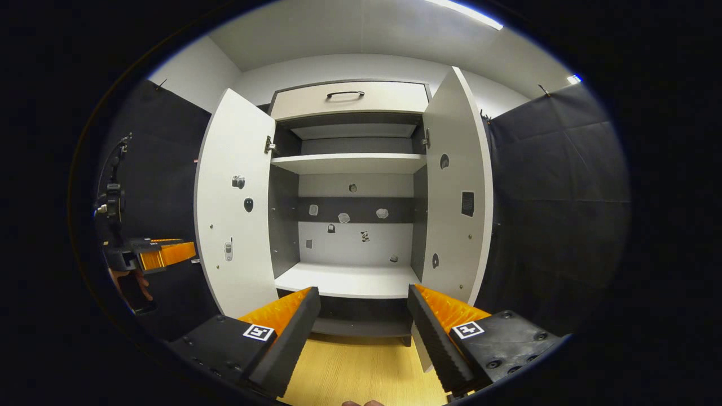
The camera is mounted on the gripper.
Q1. If you stretched a string from the spot at [440, 133] straight to the shoe cabinet seen at [350, 101], how long would it be?
A1. The actual distance between the spot at [440, 133] and the shoe cabinet seen at [350, 101] is close to 27.1 cm.

Q2. please estimate depth for the spot at [440, 133]
A2. The estimated depth of the spot at [440, 133] from the camera is 27.4 cm.

Q3. How far are the spot at [462, 312] and the spot at [305, 202] from each other?
A3. The actual distance between the spot at [462, 312] and the spot at [305, 202] is close to 66.3 cm.

Q4. please estimate depth for the shoe cabinet seen at [350, 101]
A4. Measured from the camera, the shoe cabinet seen at [350, 101] is 36.3 cm away.

Q5. Determine whether the spot at [383, 217] or the spot at [283, 160] is closer to the camera.
A5. The nearer to the camera, of the spot at [383, 217] and the spot at [283, 160], is the spot at [283, 160].

Q6. I'm checking: the spot at [376, 184] further than 27 cm from the camera?
A6. Yes

